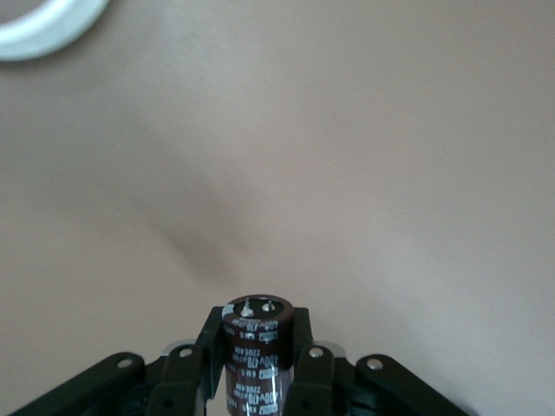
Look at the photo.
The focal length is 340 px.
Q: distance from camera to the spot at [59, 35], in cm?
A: I'd say 20.6 cm.
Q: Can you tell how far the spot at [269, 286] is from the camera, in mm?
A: It's roughly 236 mm from the lens.
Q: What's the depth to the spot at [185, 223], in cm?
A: Around 23.0 cm.
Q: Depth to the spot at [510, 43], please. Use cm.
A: Somewhere near 21.8 cm.
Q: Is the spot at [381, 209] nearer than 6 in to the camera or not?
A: no
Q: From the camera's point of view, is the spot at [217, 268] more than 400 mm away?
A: no
